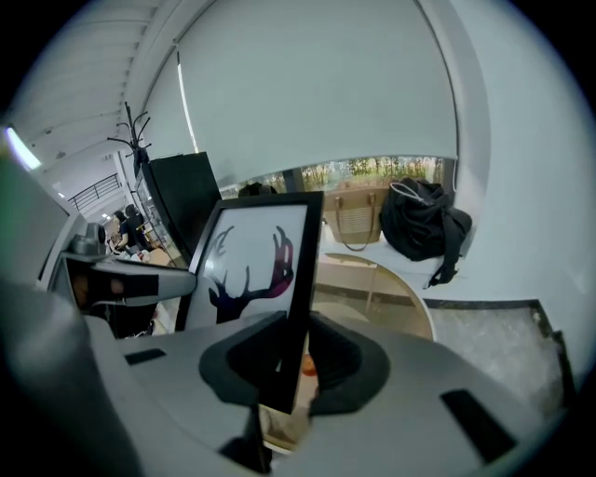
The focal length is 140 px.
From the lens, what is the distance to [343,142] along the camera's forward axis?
1.839ft

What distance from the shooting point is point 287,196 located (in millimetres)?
147

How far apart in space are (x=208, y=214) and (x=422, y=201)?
102.3 centimetres

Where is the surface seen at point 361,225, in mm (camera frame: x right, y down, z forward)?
(286, -55, 616)

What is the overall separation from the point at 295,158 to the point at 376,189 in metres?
0.439

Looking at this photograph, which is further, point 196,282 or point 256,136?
point 256,136

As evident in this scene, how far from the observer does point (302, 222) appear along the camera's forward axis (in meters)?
0.135

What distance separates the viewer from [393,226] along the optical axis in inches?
18.44

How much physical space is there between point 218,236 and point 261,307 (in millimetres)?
95

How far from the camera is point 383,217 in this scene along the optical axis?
48.7 cm

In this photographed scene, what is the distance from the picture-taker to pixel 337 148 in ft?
1.922

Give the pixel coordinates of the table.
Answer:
[396, 290]

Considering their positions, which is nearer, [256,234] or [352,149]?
[256,234]

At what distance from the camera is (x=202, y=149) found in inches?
36.32

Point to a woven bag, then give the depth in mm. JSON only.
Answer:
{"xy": [354, 219], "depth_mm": 613}

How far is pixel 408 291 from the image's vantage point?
1.116 ft

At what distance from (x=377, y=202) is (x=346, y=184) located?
1.498 feet

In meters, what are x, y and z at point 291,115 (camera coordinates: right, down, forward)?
(-0.040, -0.614, 0.577)

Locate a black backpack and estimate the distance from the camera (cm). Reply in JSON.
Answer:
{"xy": [424, 228], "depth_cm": 40.2}

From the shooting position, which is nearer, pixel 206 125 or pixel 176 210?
pixel 176 210
